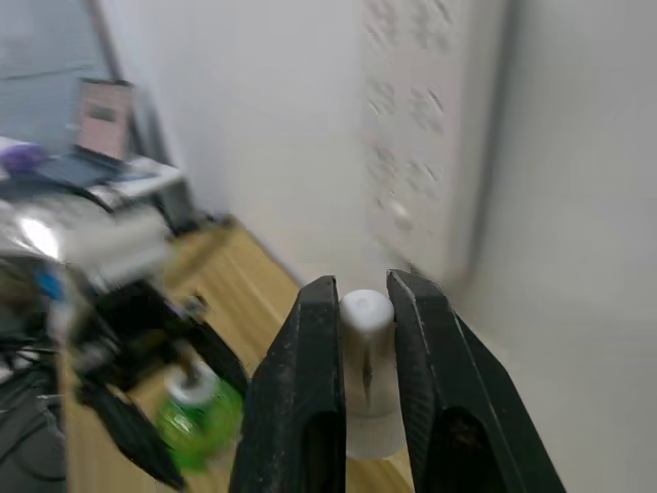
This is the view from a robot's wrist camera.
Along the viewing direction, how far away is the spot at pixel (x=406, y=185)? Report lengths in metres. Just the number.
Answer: 0.268
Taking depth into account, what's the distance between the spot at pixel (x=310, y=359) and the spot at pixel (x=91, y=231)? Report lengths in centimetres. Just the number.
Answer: 21.9
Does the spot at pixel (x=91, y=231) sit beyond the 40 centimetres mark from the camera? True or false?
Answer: false
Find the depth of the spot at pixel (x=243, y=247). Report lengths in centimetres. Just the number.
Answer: 72.1
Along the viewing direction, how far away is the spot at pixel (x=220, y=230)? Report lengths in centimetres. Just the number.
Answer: 77.8
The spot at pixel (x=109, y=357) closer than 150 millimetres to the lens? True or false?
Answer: false
